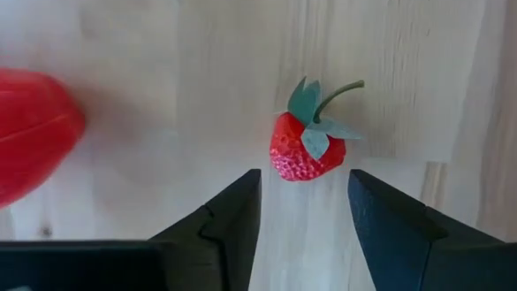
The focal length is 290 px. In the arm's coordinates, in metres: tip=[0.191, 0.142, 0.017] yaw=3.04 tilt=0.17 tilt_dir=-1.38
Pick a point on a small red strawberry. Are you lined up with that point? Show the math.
Small red strawberry: pixel (307, 145)
Going straight down, the gripper lands at: (310, 175)
Gap right in the picture ≈ -0.001 m
Gap up in the picture ≈ 0.014 m
Picture right, in the arm's axes = (cos(yaw), sin(yaw)) = (cos(3.04), sin(3.04)) = (-0.995, 0.101)
Picture up, in the arm's axes = (-sin(yaw), cos(yaw)) = (-0.101, -0.995)
Move = gap right * picture right + gap up * picture up = -0.001 * (-0.995, 0.101) + 0.014 * (-0.101, -0.995) = (0.000, -0.014) m
Goal = tip + move = (0.191, 0.142) + (0.000, -0.014) = (0.191, 0.128) m
Length of the move = sqrt(0.000^2 + (-0.014)^2) = 0.014 m
Lined up (within 0.02 m)? 0.014 < 0.02, so yes
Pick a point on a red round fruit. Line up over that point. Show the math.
Red round fruit: pixel (36, 136)
Going straight down, the gripper lands at: (310, 175)
Gap right in the picture ≈ -0.113 m
Gap up in the picture ≈ 0.018 m
Picture right, in the arm's axes = (cos(yaw), sin(yaw)) = (cos(3.04), sin(3.04)) = (-0.995, 0.101)
Picture up, in the arm's axes = (-sin(yaw), cos(yaw)) = (-0.101, -0.995)
Move = gap right * picture right + gap up * picture up = -0.113 * (-0.995, 0.101) + 0.018 * (-0.101, -0.995) = (0.111, -0.029) m
Goal = tip + move = (0.191, 0.142) + (0.111, -0.029) = (0.302, 0.113) m
Length of the move = sqrt(0.111^2 + (-0.029)^2) = 0.115 m
Lined up to begin with (within 0.02 m)? 0.115 >= 0.02, so no
